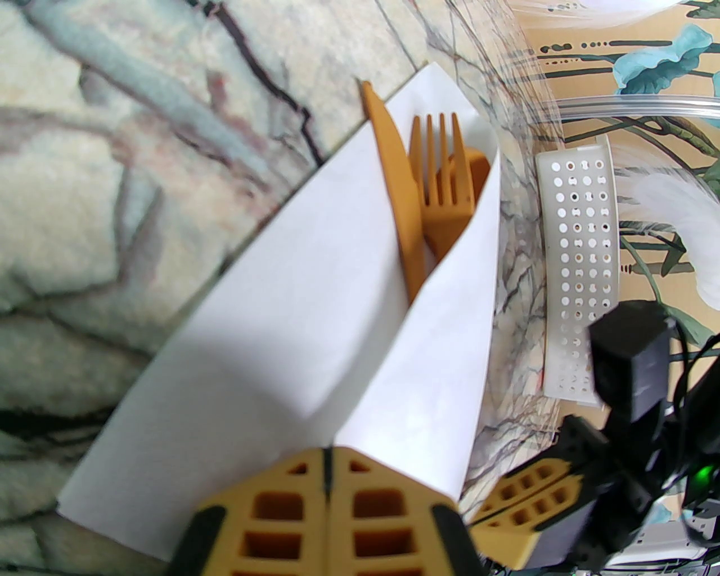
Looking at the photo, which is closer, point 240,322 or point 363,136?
point 240,322

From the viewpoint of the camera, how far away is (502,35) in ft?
0.908

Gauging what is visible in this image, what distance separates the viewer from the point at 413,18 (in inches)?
5.51

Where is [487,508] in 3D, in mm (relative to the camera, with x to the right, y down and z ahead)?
(84, 122, 153)

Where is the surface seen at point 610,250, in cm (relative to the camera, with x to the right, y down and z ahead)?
(26.4, -2.5, 27.0)

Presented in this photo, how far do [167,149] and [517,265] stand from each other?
0.244 meters

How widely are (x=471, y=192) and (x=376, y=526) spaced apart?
0.103 m

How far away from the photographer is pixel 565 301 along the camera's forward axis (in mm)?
320

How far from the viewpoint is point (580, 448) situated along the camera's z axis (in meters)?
0.156

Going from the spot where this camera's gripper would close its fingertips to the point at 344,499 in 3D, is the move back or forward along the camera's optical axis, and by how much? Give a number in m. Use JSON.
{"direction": "back", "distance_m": 0.027}

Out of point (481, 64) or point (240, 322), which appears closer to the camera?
point (240, 322)

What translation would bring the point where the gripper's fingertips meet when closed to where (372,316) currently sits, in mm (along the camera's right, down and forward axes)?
(18, -34, 19)

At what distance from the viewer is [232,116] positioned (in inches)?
3.00

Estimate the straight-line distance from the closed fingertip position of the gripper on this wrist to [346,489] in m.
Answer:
0.026

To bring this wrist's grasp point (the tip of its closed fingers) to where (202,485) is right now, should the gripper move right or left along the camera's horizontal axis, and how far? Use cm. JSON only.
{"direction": "left", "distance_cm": 2.2}

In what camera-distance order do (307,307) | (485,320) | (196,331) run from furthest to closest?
(485,320)
(307,307)
(196,331)

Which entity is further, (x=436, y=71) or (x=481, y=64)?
(x=481, y=64)

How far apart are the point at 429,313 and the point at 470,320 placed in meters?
0.026

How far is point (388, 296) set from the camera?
11.6cm

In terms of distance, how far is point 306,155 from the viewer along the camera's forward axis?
93 mm

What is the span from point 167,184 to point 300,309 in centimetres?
4.3

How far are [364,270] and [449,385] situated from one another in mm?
57

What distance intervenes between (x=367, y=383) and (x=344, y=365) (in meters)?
0.010

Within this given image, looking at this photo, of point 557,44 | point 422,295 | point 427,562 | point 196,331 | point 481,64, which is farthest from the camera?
point 557,44

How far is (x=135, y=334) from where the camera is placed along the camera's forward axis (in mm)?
62

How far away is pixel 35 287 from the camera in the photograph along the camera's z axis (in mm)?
48

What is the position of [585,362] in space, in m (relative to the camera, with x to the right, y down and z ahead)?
(0.271, 0.090, 0.311)
